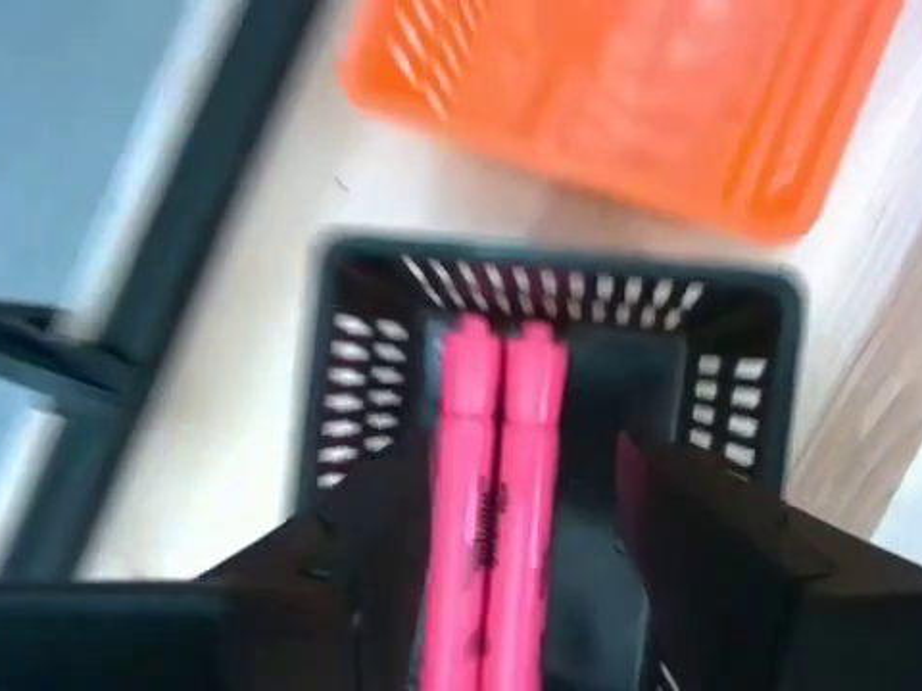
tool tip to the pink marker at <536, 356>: 68 mm
